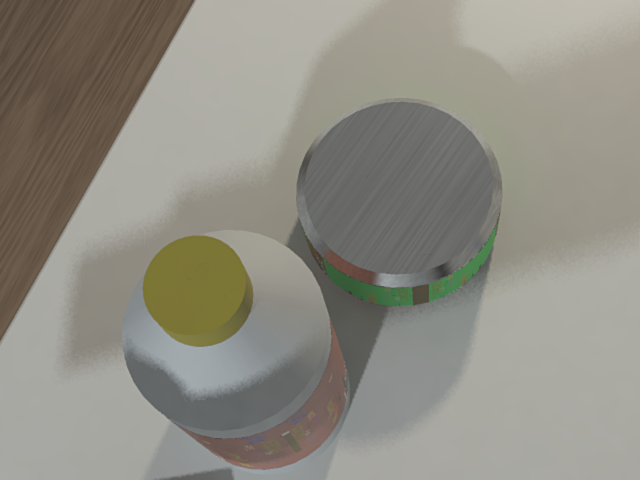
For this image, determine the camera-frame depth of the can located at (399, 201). About 413 mm.
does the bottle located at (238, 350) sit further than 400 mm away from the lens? No.
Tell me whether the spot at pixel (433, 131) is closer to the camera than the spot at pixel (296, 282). No.
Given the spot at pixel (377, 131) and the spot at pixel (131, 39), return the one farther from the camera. The spot at pixel (131, 39).
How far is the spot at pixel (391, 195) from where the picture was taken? About 415 mm.
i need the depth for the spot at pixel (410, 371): About 424 mm.
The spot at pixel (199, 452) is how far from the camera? About 421 mm.
